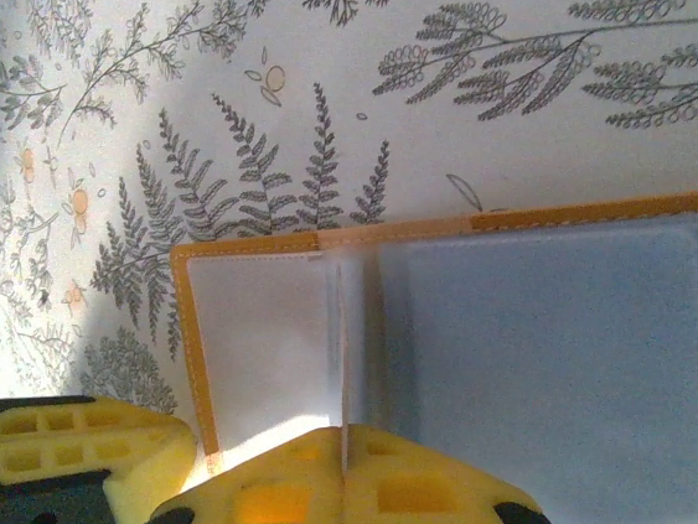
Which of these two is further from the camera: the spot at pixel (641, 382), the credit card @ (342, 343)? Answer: the credit card @ (342, 343)
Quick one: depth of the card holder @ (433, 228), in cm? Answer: 11.5 cm
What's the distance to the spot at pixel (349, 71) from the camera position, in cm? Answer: 12.6 cm
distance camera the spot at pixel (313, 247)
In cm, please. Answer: 13.3 cm
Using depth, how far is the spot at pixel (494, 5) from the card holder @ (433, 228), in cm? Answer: 4.9 cm
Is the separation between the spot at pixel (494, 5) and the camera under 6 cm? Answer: no
